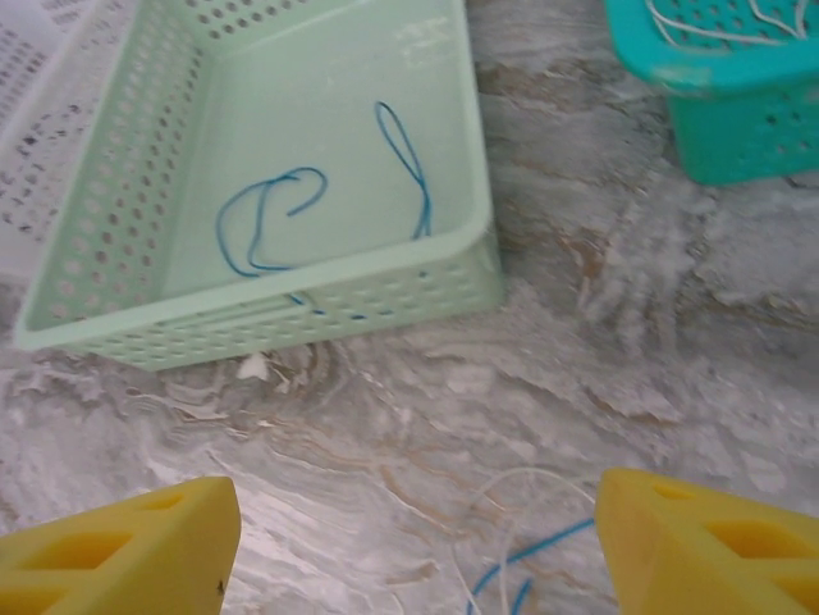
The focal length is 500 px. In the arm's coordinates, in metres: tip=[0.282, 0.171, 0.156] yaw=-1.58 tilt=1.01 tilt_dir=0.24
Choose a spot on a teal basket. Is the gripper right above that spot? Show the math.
Teal basket: pixel (707, 83)
Where the gripper would land: (539, 546)
Gap right in the image: about 0.084 m
Gap up in the image: about 0.116 m
Image right, in the arm's axes = (cos(yaw), sin(yaw)) = (cos(-1.58), sin(-1.58)) = (-0.009, -1.000)
Image up, in the arm's axes = (-sin(yaw), cos(yaw)) = (1.000, -0.009)
Move = gap right * image right + gap up * image up = 0.084 * (-0.009, -1.000) + 0.116 * (1.000, -0.009) = (0.115, -0.085) m
New position = tip + move = (0.282, 0.171) + (0.115, -0.085) = (0.397, 0.086) m
Distance to move = sqrt(0.115^2 + (-0.085)^2) = 0.143 m
Lined up (within 0.02 m)? 0.143 >= 0.02, so no
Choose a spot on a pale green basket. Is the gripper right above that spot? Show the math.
Pale green basket: pixel (228, 95)
Where the gripper would land: (539, 546)
Gap right in the image: about -0.212 m
Gap up in the image: about 0.360 m
Image right, in the arm's axes = (cos(yaw), sin(yaw)) = (cos(-1.58), sin(-1.58)) = (-0.009, -1.000)
Image up, in the arm's axes = (-sin(yaw), cos(yaw)) = (1.000, -0.009)
Move = gap right * image right + gap up * image up = -0.212 * (-0.009, -1.000) + 0.360 * (1.000, -0.009) = (0.362, 0.209) m
New position = tip + move = (0.282, 0.171) + (0.362, 0.209) = (0.644, 0.380) m
Distance to move = sqrt(0.362^2 + 0.209^2) = 0.418 m
Lined up (within 0.02 m)? 0.418 >= 0.02, so no
